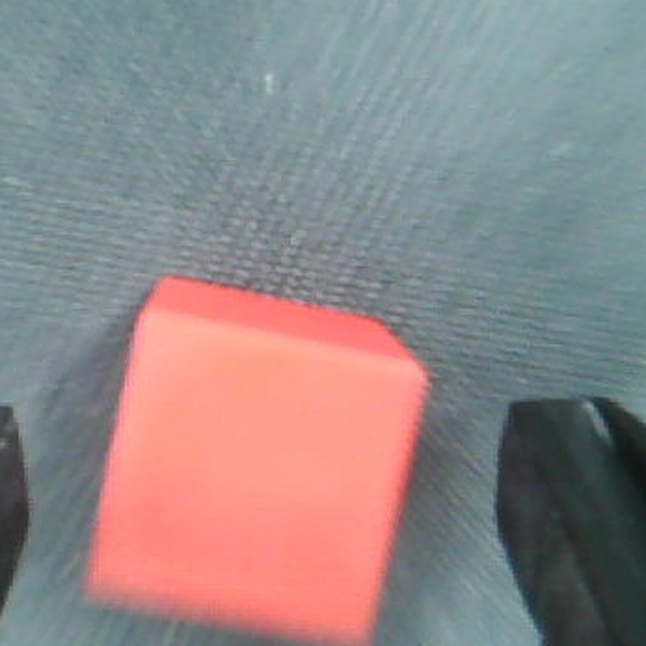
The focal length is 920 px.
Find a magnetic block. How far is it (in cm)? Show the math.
Pixel: (265, 429)
Endpoints: (113, 433), (403, 494)
Apparent span = sqrt((403 - 113)**2 + (494 - 433)**2) = 296 px
Actual span ~ 4.3 cm
Depth = focal length * actual span / apparent span = 920 * 4.3 / 296 = 13.4 cm
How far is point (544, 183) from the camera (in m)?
0.170
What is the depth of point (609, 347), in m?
0.171
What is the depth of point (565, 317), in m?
0.171
